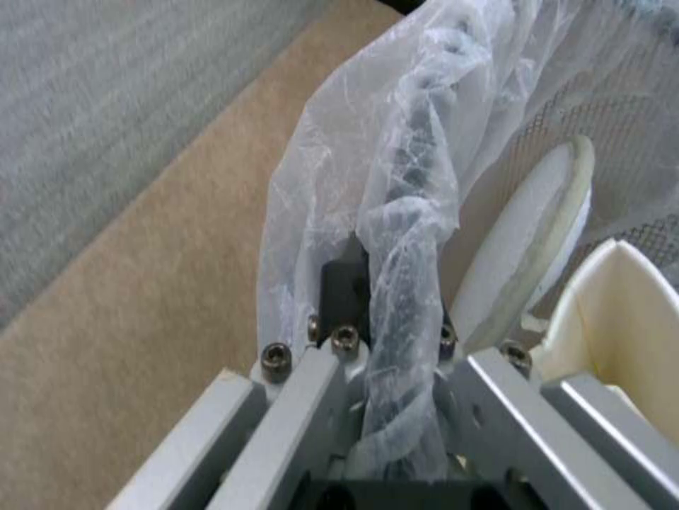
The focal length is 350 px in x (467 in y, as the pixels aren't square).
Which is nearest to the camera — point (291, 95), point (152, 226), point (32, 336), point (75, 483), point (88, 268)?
point (75, 483)

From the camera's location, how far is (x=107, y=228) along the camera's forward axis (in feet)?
1.553

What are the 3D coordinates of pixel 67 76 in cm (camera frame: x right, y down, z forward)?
(-48.0, -23.8, 60.2)

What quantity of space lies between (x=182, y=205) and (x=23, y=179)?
0.222 meters

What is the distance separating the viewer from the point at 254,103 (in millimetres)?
651

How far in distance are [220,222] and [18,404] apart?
0.887 feet

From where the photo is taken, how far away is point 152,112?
595mm

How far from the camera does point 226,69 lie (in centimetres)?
68.6

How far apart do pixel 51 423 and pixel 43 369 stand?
5.2 cm

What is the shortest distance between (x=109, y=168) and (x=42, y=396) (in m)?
0.269

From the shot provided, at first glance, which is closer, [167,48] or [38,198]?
[38,198]

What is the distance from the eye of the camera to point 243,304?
1.493ft

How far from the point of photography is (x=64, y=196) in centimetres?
48.5

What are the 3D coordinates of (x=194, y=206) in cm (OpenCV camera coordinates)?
(-21.7, -5.6, 51.5)

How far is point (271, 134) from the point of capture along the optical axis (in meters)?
0.618

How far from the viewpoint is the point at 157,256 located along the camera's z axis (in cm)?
46.6

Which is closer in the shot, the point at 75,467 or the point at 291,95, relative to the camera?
the point at 75,467

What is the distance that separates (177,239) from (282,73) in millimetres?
367

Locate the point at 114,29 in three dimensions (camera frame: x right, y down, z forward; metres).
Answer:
(-0.454, -0.345, 0.690)

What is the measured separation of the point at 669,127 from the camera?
155 millimetres

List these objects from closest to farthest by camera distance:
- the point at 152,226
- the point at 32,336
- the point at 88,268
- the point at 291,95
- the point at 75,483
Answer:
the point at 75,483, the point at 32,336, the point at 88,268, the point at 152,226, the point at 291,95

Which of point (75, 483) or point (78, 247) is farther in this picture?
point (78, 247)

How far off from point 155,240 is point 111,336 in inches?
4.49
